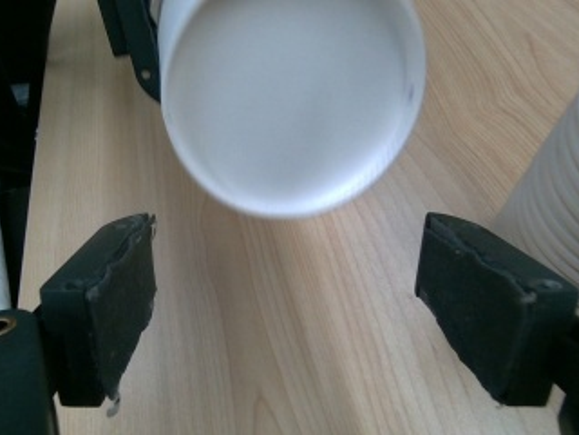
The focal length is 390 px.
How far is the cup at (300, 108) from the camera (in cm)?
9.7
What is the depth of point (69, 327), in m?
0.066
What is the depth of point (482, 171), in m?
0.213
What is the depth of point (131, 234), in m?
0.088
